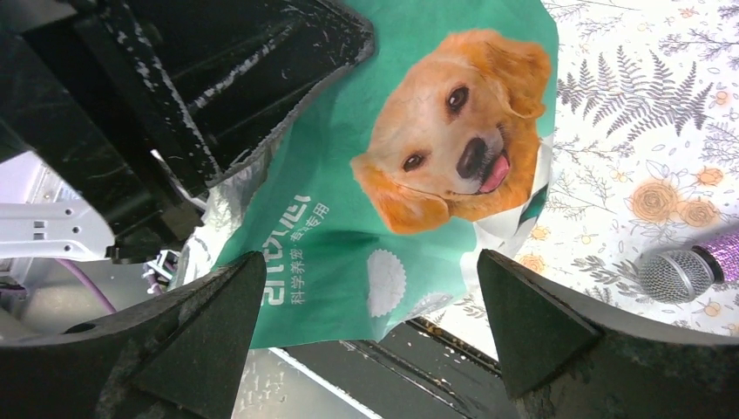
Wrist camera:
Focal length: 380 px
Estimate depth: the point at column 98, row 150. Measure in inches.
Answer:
Estimated at 3 in.
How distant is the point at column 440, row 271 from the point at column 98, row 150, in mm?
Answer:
I'd say 205 mm.
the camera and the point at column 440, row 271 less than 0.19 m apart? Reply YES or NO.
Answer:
NO
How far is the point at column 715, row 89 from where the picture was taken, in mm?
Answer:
Looks like 386 mm.
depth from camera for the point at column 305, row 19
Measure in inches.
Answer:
Its depth is about 4 in.
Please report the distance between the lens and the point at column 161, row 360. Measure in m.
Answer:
Around 0.08 m.
